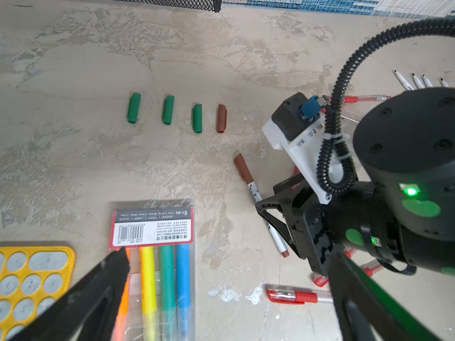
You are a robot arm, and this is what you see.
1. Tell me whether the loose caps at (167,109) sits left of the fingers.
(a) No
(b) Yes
b
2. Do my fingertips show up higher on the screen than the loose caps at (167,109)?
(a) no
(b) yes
a
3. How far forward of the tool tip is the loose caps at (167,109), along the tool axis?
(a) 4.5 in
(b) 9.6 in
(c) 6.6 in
b
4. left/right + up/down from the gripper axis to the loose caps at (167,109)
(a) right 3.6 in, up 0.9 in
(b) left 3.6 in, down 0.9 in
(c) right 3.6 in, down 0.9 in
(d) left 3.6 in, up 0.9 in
b
